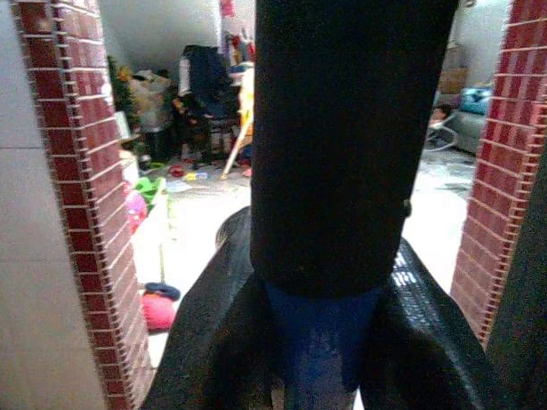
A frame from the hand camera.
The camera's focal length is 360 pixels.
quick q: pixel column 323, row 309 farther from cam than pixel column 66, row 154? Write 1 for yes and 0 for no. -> 0
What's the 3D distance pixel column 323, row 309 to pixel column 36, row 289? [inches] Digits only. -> 35.8
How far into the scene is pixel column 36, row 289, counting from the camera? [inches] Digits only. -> 30.9
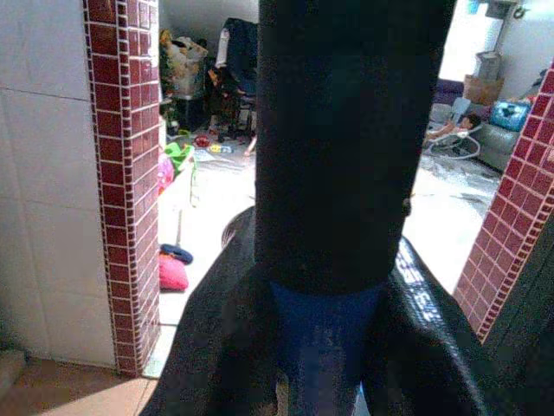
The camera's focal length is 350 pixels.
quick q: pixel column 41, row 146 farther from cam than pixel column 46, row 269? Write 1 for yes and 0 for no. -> 0
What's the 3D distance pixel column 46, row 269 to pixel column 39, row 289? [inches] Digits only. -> 2.9
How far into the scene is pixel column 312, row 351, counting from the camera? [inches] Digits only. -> 2.5
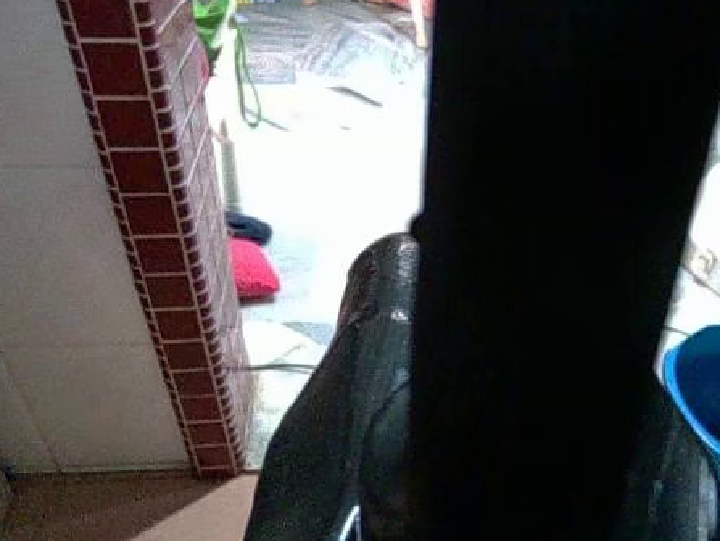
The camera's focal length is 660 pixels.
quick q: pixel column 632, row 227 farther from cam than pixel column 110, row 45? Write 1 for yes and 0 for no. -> 0
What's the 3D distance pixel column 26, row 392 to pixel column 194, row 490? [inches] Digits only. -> 10.0
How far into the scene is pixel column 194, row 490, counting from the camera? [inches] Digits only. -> 37.0
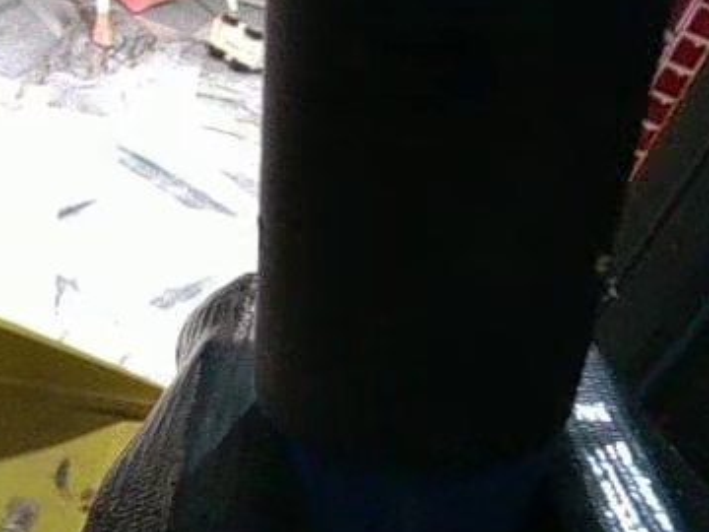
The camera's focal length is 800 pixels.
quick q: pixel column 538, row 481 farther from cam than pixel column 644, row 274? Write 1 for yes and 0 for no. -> 0
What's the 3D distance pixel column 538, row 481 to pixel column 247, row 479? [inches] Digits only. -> 0.9
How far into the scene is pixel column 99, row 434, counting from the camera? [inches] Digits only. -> 26.8
